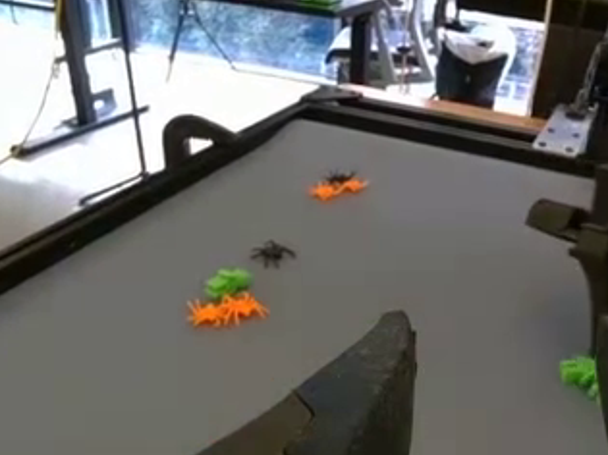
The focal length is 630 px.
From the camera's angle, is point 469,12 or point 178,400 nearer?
point 178,400

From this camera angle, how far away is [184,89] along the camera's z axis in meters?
3.369

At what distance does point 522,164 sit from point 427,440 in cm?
41.4

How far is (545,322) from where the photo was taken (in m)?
0.414

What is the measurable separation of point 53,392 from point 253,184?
0.934 feet

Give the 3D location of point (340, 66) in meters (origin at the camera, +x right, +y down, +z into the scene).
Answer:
(0.162, -0.675, 2.652)

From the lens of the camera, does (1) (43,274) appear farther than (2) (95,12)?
No

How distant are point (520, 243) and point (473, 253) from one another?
48 mm

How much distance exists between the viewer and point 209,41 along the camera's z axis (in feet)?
12.159

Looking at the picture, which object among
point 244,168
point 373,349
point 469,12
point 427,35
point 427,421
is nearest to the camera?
point 373,349

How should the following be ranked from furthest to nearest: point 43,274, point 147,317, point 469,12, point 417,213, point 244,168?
1. point 469,12
2. point 244,168
3. point 417,213
4. point 43,274
5. point 147,317

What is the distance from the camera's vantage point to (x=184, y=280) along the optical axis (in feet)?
1.536

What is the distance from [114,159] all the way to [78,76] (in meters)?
0.418

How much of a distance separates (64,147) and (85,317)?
253.8cm

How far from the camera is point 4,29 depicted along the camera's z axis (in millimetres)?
3920

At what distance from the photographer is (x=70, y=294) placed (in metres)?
0.456

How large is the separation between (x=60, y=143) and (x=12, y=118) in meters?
0.360

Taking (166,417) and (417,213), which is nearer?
(166,417)

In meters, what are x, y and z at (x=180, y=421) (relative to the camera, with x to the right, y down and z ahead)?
(-0.063, 0.103, 0.348)

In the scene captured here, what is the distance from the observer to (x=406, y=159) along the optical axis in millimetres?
671

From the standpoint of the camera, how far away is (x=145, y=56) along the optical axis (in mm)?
3869

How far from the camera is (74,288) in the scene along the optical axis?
0.463 m

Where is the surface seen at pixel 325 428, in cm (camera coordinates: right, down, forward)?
(0.2, 2.1, 6.6)
